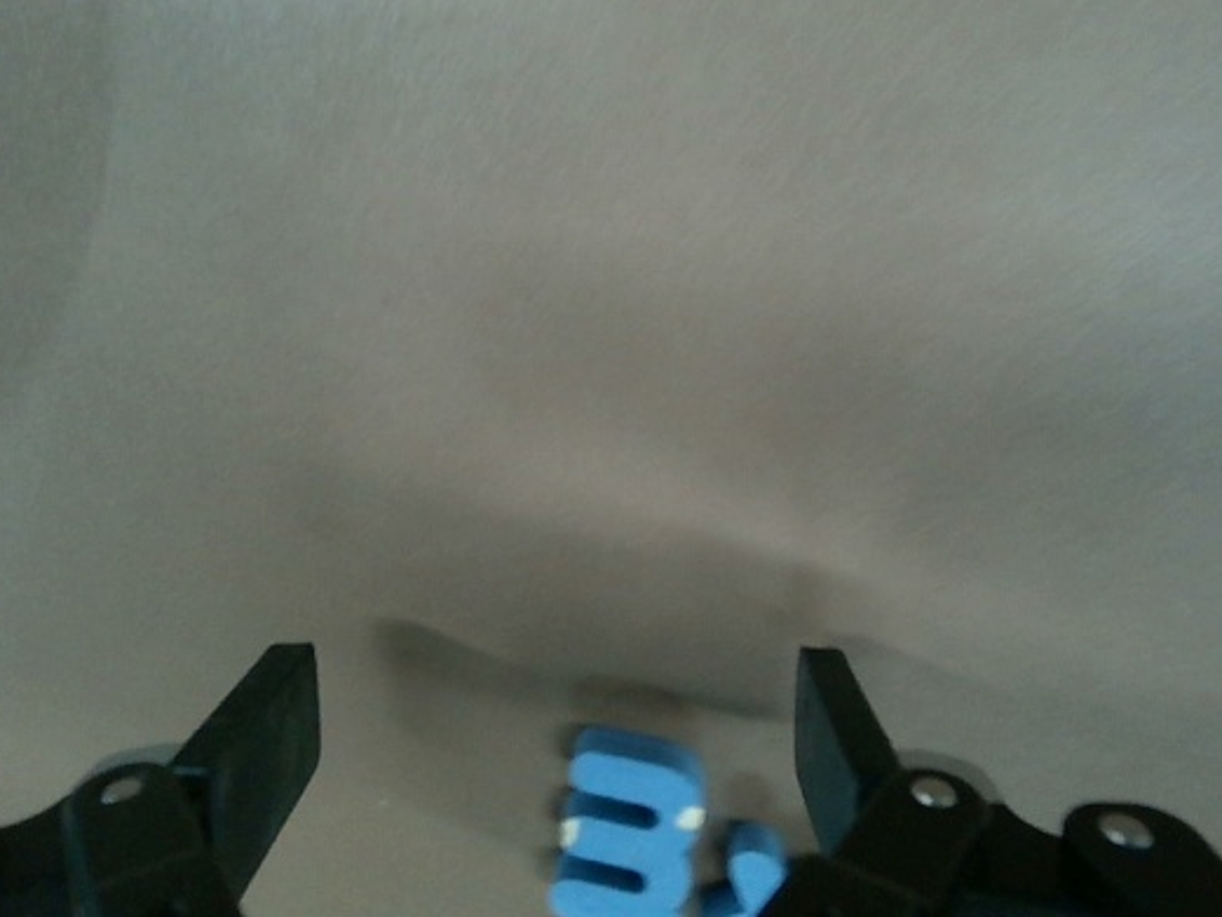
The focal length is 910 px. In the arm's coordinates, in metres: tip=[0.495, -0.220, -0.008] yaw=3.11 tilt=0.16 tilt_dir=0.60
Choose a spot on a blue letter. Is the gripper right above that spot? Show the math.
Blue letter: pixel (627, 850)
Spot straight below the gripper: (556, 705)
Offset right in the picture ≈ 0.014 m
Offset up in the picture ≈ -0.022 m
Picture right, in the arm's axes = (cos(yaw), sin(yaw)) = (cos(3.11), sin(3.11)) = (-1.000, 0.032)
Picture up, in the arm's axes = (-sin(yaw), cos(yaw)) = (-0.032, -1.000)
Move = offset right * picture right + offset up * picture up = 0.014 * (-1.000, 0.032) + (-0.022) * (-0.032, -1.000) = (-0.013, 0.022) m
Goal = tip + move = (0.495, -0.220) + (-0.013, 0.022) = (0.482, -0.198) m
Length of the move = sqrt((-0.013)^2 + 0.022^2) = 0.026 m
Lined up (within 0.02 m)? 0.026 >= 0.02, so no
